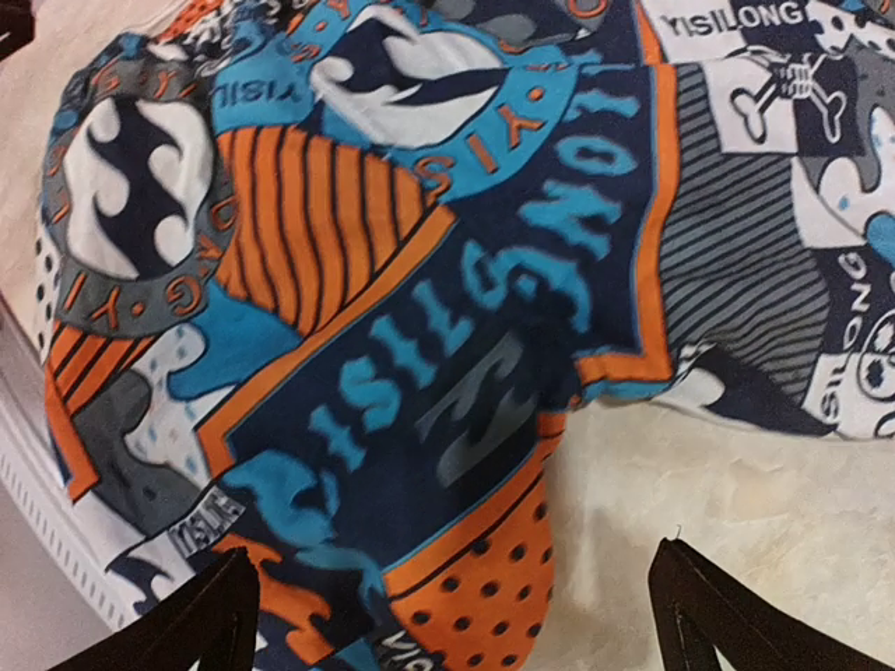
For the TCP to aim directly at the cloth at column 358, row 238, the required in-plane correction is 3.6 centimeters to the left and 4.4 centimeters up.
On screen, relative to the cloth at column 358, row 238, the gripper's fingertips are lower.
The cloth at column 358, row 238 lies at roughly 18.3 centimeters from the camera.
